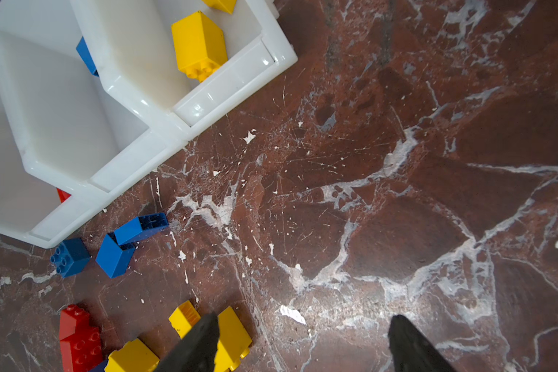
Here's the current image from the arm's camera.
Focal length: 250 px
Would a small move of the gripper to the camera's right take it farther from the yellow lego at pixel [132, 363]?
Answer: yes
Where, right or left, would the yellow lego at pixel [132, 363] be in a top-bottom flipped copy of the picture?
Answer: left
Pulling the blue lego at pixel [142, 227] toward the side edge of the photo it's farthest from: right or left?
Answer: right
